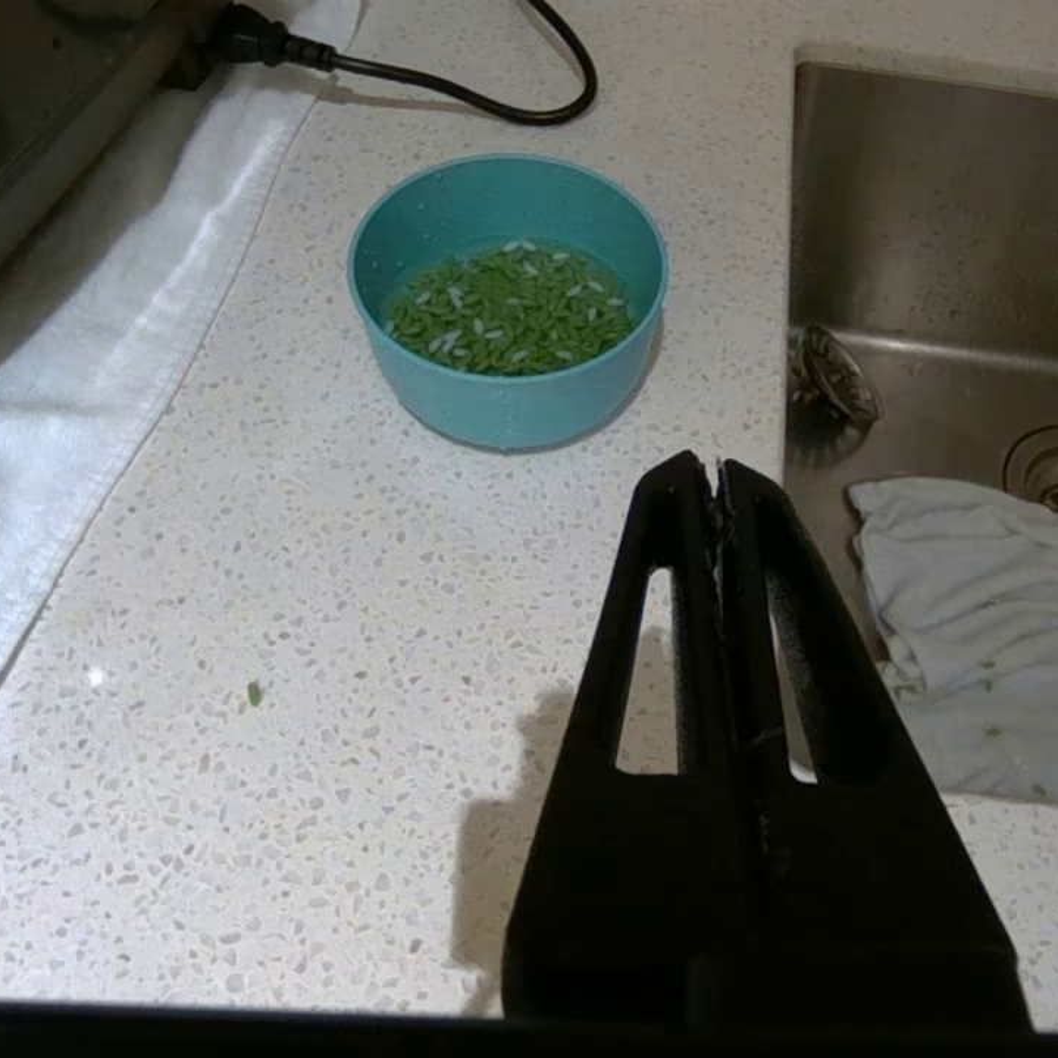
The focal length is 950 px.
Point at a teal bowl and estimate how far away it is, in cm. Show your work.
Location: (490, 200)
Opposite edges: (372, 346), (665, 249)
Span in the image = √((665 - 372)² + (346 - 249)²) = 309 px
True span ≈ 10.7 cm
Depth = focal length · true span / span in the image = 950 · 10.7 / 309 = 32.9 cm
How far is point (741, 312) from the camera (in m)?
0.383
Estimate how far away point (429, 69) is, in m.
0.439
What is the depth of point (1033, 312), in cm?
57.1
